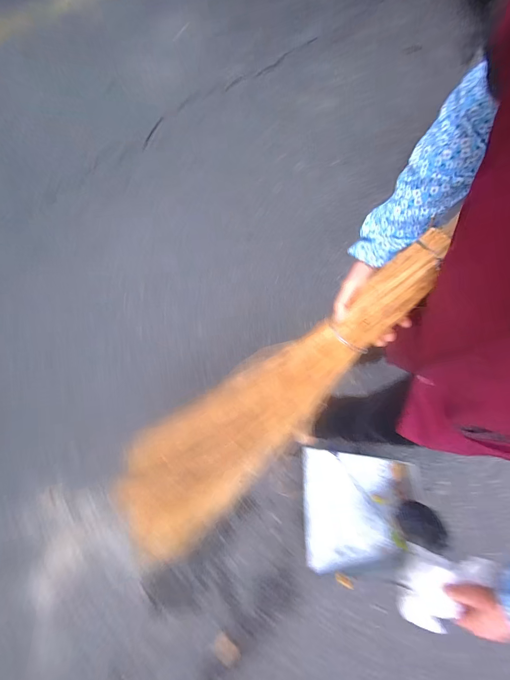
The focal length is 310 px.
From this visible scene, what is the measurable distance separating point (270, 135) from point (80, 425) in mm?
1637

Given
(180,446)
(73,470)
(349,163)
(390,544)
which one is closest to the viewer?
(180,446)

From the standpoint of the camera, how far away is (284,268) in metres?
1.395

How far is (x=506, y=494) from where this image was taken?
116.1 cm

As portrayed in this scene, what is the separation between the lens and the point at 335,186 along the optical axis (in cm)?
147.5

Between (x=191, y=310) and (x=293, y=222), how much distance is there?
2.092ft

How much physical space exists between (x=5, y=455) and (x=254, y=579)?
3.719ft

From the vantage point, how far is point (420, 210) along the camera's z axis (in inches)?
16.31

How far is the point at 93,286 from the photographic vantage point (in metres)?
1.542

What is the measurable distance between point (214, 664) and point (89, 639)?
475mm

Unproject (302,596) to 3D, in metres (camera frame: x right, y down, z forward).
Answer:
(0.168, 0.907, 1.097)

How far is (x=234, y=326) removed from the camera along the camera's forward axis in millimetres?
1411

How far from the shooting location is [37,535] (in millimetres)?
1223

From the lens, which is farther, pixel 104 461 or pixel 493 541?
pixel 104 461

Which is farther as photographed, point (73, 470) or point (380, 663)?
point (73, 470)

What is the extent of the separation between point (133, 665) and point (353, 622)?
779mm

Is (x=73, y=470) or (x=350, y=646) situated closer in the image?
(x=350, y=646)

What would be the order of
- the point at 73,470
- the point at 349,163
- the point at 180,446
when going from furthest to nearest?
the point at 349,163 > the point at 73,470 > the point at 180,446

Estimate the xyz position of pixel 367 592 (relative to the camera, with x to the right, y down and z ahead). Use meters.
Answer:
(0.383, 0.862, 1.057)

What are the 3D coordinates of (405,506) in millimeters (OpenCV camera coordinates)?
(448, 496, 926)

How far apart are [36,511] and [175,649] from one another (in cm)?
72.4

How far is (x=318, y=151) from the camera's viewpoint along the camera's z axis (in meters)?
1.511

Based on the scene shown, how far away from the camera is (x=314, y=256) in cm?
139.4
